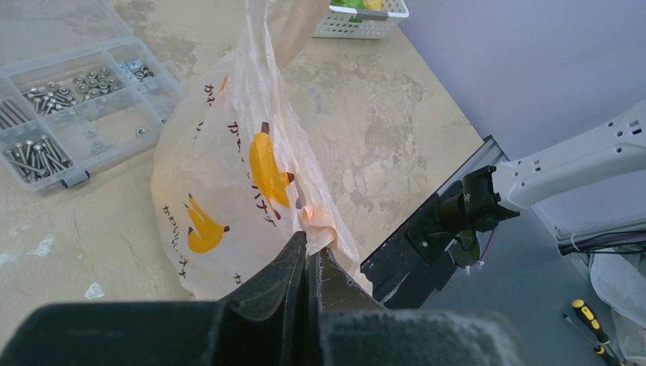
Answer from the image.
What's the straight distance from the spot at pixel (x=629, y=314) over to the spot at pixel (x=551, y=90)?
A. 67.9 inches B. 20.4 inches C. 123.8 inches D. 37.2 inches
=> B.
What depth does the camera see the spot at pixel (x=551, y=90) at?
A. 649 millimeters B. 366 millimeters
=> A.
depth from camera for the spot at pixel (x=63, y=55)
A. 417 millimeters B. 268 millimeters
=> A.
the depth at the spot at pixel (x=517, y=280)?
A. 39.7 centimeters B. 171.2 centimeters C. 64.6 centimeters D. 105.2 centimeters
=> C.
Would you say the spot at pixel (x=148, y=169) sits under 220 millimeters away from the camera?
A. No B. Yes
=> A.
